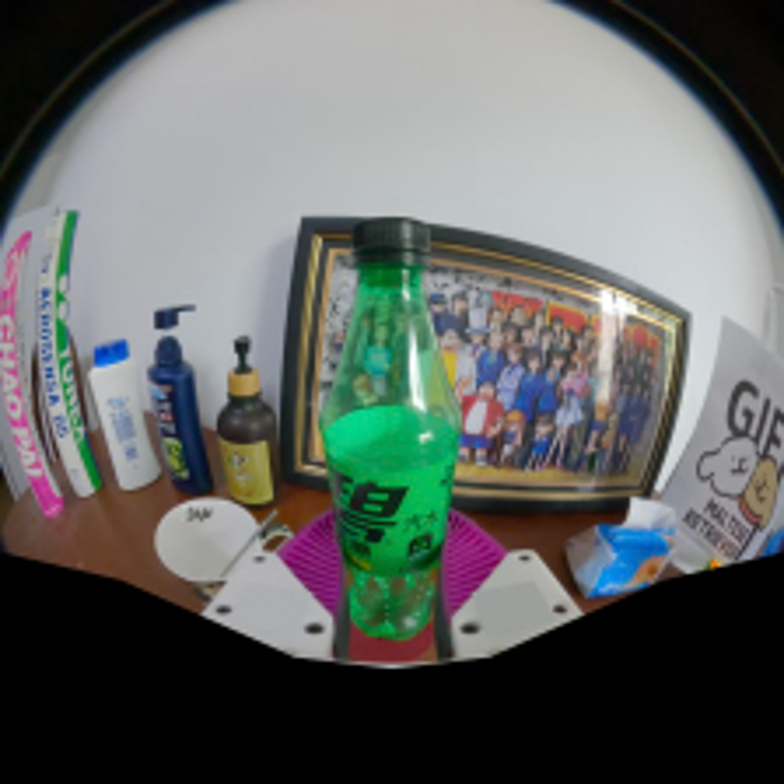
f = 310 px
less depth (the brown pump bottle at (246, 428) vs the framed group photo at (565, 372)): The brown pump bottle.
